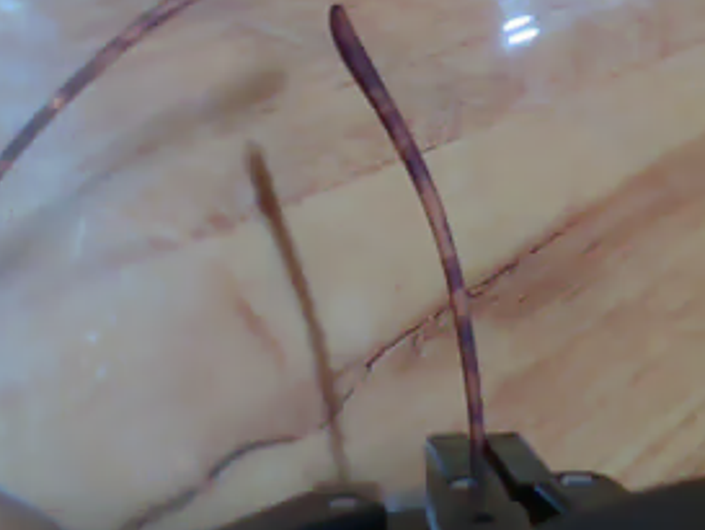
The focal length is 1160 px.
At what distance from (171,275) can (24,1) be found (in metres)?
0.074

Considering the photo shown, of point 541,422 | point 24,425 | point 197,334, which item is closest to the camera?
point 24,425

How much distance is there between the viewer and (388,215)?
31.1 cm

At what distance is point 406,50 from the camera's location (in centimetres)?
32.1

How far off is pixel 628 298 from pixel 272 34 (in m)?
0.129

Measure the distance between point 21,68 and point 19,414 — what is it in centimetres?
8.0

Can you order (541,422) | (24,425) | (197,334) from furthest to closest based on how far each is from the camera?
1. (541,422)
2. (197,334)
3. (24,425)

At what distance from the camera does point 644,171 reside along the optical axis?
0.354 metres

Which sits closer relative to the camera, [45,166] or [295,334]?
[45,166]

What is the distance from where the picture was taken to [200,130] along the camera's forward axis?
289mm

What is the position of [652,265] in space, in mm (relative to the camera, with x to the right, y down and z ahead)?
(87, 0, 349)

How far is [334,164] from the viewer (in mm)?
305

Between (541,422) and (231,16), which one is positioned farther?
(541,422)

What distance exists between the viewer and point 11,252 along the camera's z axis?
0.263 m

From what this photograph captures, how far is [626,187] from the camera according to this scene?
35.0cm

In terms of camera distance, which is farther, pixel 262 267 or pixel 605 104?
pixel 605 104

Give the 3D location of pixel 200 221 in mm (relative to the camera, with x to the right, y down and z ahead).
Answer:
(-37, -11, 285)

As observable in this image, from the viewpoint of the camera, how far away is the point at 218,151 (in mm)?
290

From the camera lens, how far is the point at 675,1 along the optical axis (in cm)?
37.2

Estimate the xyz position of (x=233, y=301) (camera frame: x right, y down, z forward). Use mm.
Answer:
(-29, 9, 286)

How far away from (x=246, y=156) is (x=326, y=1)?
0.051m

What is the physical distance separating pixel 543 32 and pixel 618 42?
0.091 ft

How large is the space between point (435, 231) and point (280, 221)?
4.6cm
